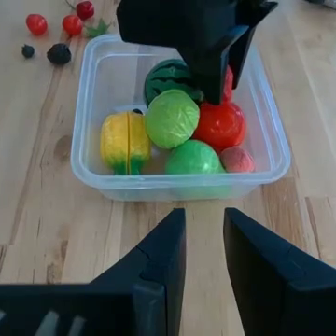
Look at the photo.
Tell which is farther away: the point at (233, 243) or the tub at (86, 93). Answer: the tub at (86, 93)
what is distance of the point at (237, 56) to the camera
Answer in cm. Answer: approximately 26.5 centimeters
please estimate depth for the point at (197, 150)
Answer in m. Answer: approximately 0.257 meters
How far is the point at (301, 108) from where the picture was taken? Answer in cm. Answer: approximately 37.1 centimeters
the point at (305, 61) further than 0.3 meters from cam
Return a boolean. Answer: true
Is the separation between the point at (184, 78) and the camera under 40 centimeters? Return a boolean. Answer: true
